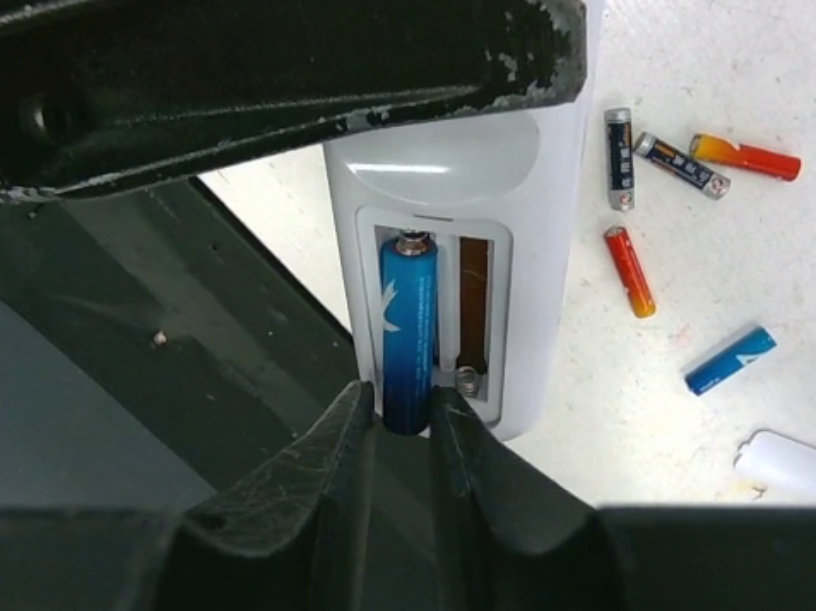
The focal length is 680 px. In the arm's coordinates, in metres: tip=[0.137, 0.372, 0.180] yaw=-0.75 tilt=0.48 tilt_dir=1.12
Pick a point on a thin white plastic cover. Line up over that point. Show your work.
Thin white plastic cover: pixel (779, 461)
Spot straight below the gripper: (399, 394)
Offset right in the image ≈ 0.165 m
Offset up in the image ≈ -0.126 m
Image right, in the arm's axes = (cos(yaw), sin(yaw)) = (cos(-0.75), sin(-0.75)) = (0.732, -0.682)
Image up, in the arm's axes = (-sin(yaw), cos(yaw)) = (0.682, 0.732)
Move = offset right × image right + offset up × image up = 0.165 × (0.732, -0.682) + (-0.126) × (0.682, 0.732) = (0.035, -0.205) m
New position = tip + move = (0.137, 0.372) + (0.035, -0.205) = (0.172, 0.167) m
Length of the move = √(0.035² + (-0.205)²) = 0.208 m
Already lined up (within 0.02 m)? 0.208 ≥ 0.02, so no
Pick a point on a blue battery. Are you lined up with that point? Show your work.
Blue battery: pixel (760, 341)
Spot straight below the gripper: (399, 394)
Offset right in the image ≈ 0.139 m
Offset up in the image ≈ -0.057 m (measured in the arm's xy plane; from this camera angle, the point appears above the landing spot)
Image right, in the arm's axes = (cos(yaw), sin(yaw)) = (cos(-0.75), sin(-0.75)) = (0.732, -0.682)
Image up, in the arm's axes = (-sin(yaw), cos(yaw)) = (0.682, 0.732)
Move = offset right × image right + offset up × image up = 0.139 × (0.732, -0.682) + (-0.057) × (0.682, 0.732) = (0.063, -0.137) m
New position = tip + move = (0.137, 0.372) + (0.063, -0.137) = (0.200, 0.235) m
Length of the move = √(0.063² + (-0.137)²) = 0.151 m
Lined up (within 0.02 m)? 0.151 ≥ 0.02, so no
